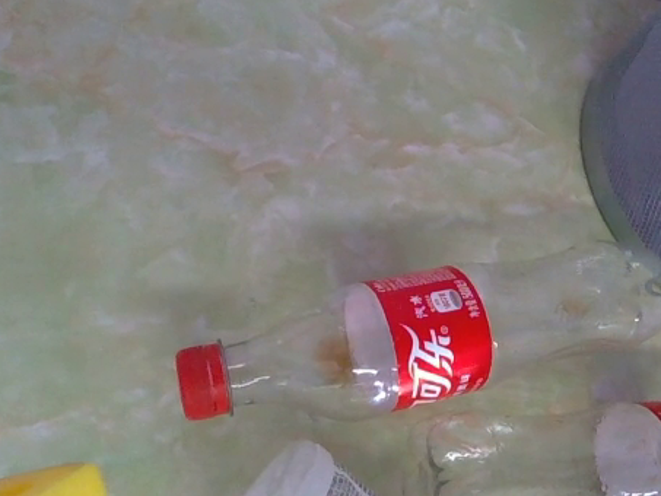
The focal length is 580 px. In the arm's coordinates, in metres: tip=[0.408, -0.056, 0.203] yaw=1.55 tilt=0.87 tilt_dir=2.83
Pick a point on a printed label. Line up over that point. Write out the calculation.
Printed label: pixel (434, 308)
Going straight down, the gripper lands at: (270, 459)
Gap right in the picture ~ 0.061 m
Gap up in the picture ~ 0.062 m
Picture right, in the arm's axes = (cos(yaw), sin(yaw)) = (cos(1.55), sin(1.55)) = (0.021, 1.000)
Picture up, in the arm's axes = (-sin(yaw), cos(yaw)) = (-1.000, 0.021)
Move = gap right * picture right + gap up * picture up = 0.061 * (0.021, 1.000) + 0.062 * (-1.000, 0.021) = (-0.061, 0.062) m
Target = tip + move = (0.408, -0.056) + (-0.061, 0.062) = (0.347, 0.006) m
Length of the move = sqrt((-0.061)**2 + 0.062**2) = 0.087 m
Lined up before the move (within 0.02 m)? 0.087 >= 0.02, so no
